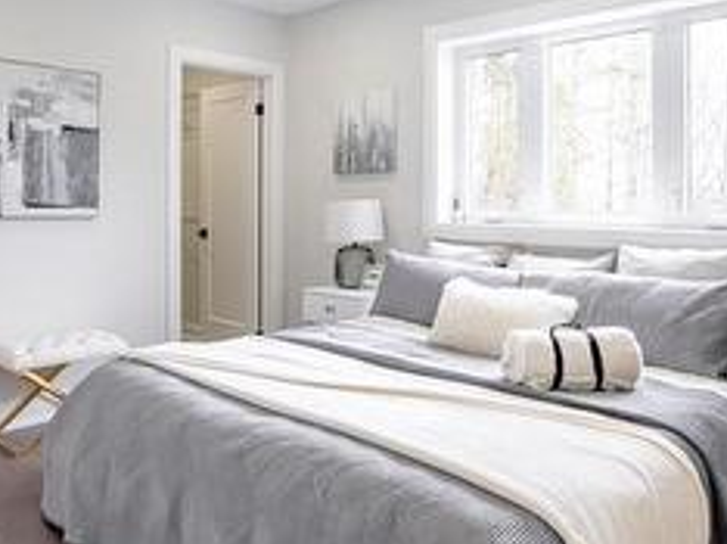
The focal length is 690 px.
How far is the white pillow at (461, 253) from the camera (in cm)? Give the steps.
Edge pixels: (426, 248), (506, 258)
Actual size ≈ 42.1 cm
Size in the image = sqrt((506 - 426)^2 + (258 - 248)^2) = 81 px
Depth = focal length * actual size / size in the image = 690 * 42.1 / 81 = 358.6 cm
